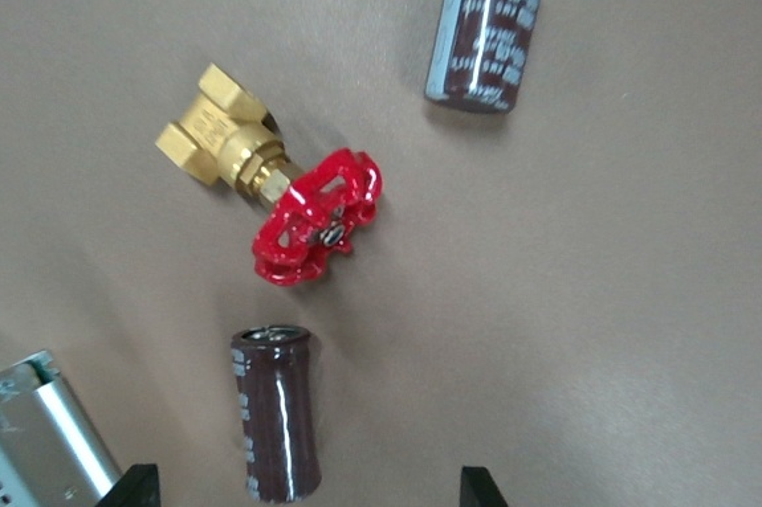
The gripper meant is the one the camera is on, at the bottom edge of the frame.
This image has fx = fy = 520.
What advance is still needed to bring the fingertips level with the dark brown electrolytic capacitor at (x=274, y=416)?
19 mm ahead.
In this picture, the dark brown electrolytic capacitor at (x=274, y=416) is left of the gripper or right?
My answer: left.
